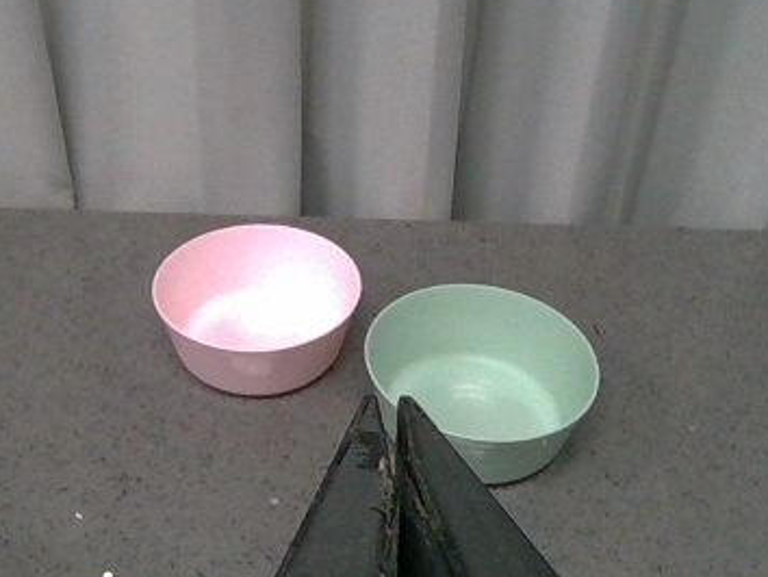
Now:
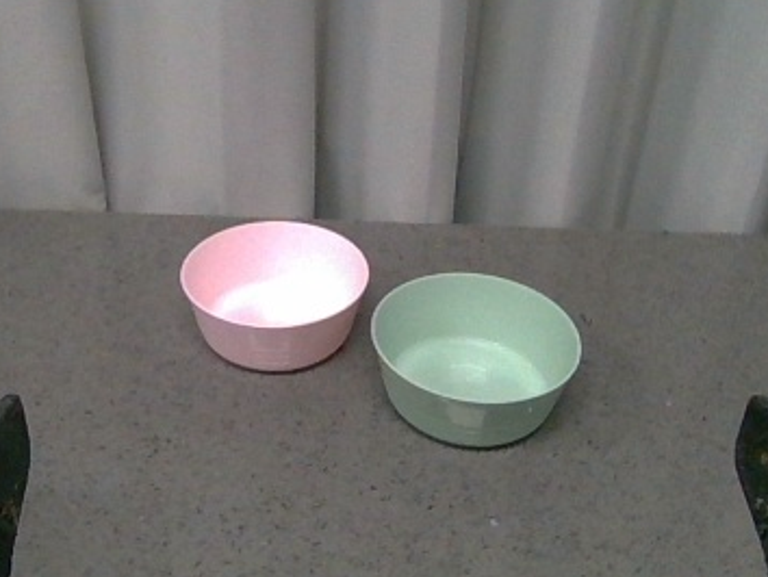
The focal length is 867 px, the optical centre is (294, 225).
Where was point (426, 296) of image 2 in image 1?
[424, 310]
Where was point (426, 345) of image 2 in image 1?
[425, 363]
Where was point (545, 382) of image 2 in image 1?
[559, 411]
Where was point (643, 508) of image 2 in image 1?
[670, 556]
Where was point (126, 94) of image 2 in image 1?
[93, 82]
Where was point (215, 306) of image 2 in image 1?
[190, 325]
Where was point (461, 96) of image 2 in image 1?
[460, 83]
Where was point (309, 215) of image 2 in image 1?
[295, 211]
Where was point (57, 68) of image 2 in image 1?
[15, 55]
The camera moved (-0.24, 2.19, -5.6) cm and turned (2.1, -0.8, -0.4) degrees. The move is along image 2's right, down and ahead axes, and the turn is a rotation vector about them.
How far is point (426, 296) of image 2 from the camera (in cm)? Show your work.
Match in image 1: (424, 310)
Lens distortion: small
Without the rotation = (424, 310) rotated by (-2.1, 0.8, 0.4) degrees = (436, 343)
Disparity in y = 343 - 296 = 47 px
Pixels from centre = 343 - 225 = 118 px
Depth = (focal length * move down - pixels from centre * move ahead) / disparity = (867 * 2.19 - 118 * (-5.6)) / 47 = (1898.73 - (-660.8)) / 47 = 2559.53 / 47 = 54.5 cm
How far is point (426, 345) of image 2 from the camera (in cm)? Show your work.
Match in image 1: (425, 363)
Lens distortion: small
Without the rotation = (425, 363) rotated by (-2.1, 0.8, 0.4) degrees = (437, 397)
Disparity in y = 397 - 345 = 52 px
Pixels from centre = 397 - 225 = 172 px
Depth = (focal length * move down - pixels from centre * move ahead) / disparity = (867 * 2.19 - 172 * (-5.6)) / 52 = (1898.73 - (-963.2)) / 52 = 2861.93 / 52 = 55.0 cm
